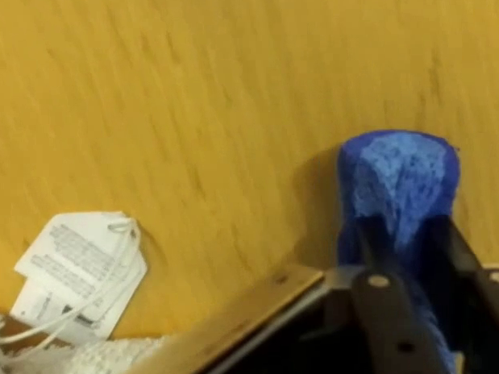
How far from the camera would you say the blue sponge at (398, 168) is (centimeters)? Roughly is fine. Just the number.

16

With the gripper opened to 7 cm, will the paper tag at (79, 261) fit between the fingers? Write 1 for yes and 0 for no.

1

Depth estimate for the paper tag at (79, 261), please. In centimeters, please. Roughly is fine. Just the number.

19

